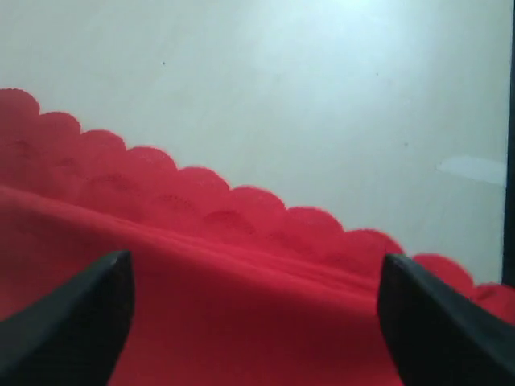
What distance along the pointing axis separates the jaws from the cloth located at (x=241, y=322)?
7.0 cm.

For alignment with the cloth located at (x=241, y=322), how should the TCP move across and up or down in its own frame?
Left: 0.9 cm; down: 7.6 cm.

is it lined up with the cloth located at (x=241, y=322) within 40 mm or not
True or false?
False.

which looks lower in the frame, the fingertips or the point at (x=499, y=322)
The point at (x=499, y=322).

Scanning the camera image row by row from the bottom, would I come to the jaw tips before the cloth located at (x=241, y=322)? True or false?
False.

